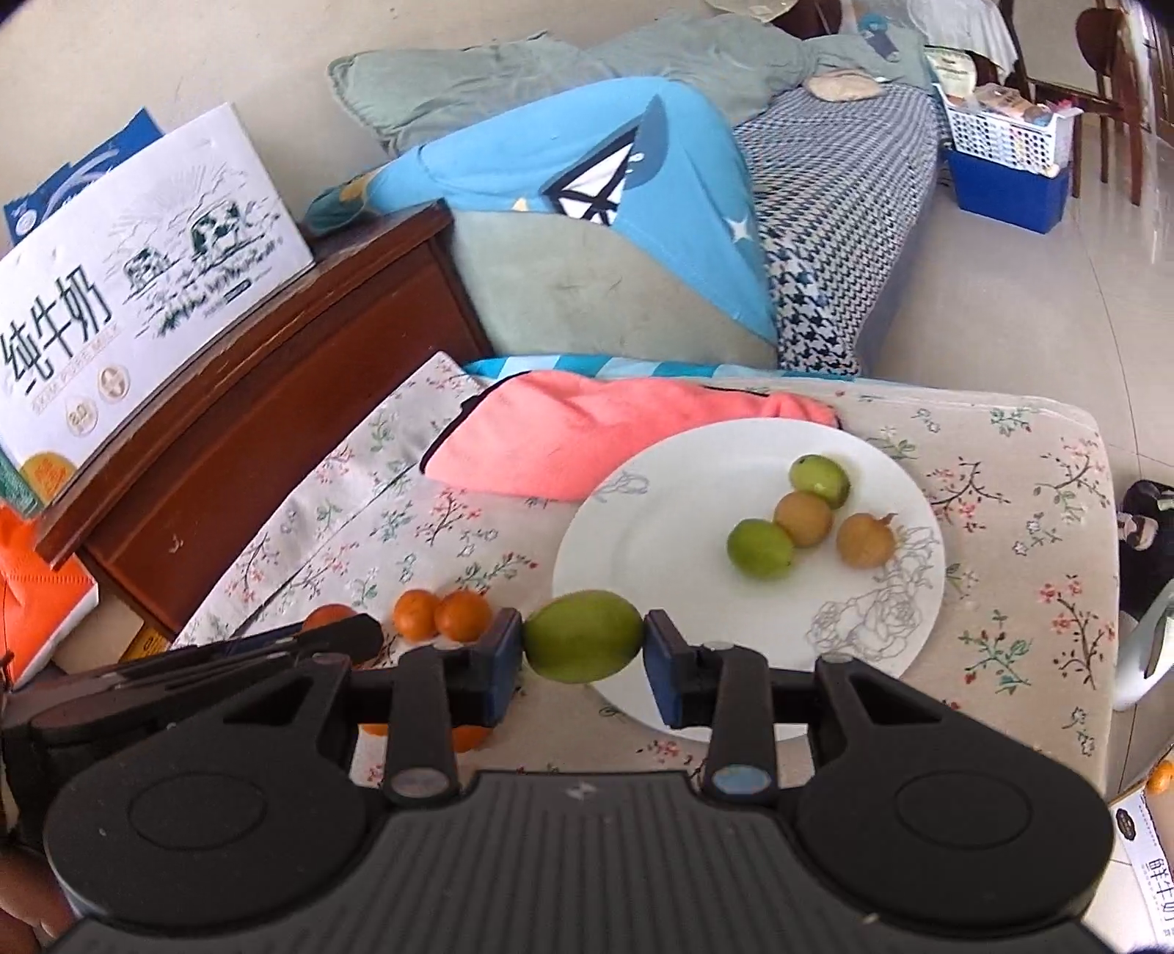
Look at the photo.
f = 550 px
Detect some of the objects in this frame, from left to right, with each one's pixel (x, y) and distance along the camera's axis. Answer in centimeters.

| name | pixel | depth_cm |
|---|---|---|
| brown wooden cabinet | [167, 507] | 35.9 |
| grey pillow | [408, 99] | 62.6 |
| small orange fruit | [414, 613] | 30.4 |
| small orange fruit | [463, 616] | 29.0 |
| small orange fruit | [464, 738] | 23.9 |
| pink cloth | [555, 435] | 37.7 |
| blue blanket | [650, 161] | 33.5 |
| white plate | [653, 534] | 30.8 |
| brown round fruit | [808, 519] | 25.5 |
| brown round fruit | [865, 541] | 23.4 |

